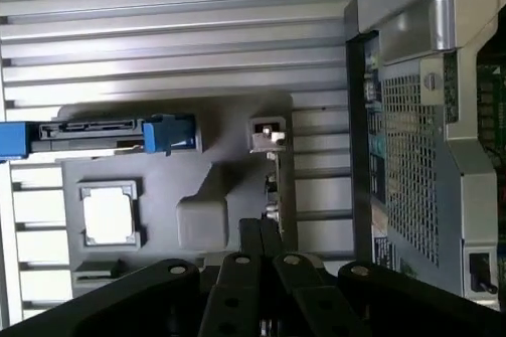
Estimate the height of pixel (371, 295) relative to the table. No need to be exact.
about 27 cm

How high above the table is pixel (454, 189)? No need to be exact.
about 16 cm

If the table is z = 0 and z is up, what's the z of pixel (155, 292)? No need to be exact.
about 27 cm

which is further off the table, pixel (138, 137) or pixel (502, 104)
pixel (138, 137)

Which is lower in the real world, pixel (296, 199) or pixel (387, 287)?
pixel (296, 199)

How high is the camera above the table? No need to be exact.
about 37 cm

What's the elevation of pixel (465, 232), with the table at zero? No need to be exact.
about 17 cm

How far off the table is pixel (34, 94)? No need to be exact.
about 0 cm

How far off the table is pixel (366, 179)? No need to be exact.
about 2 cm

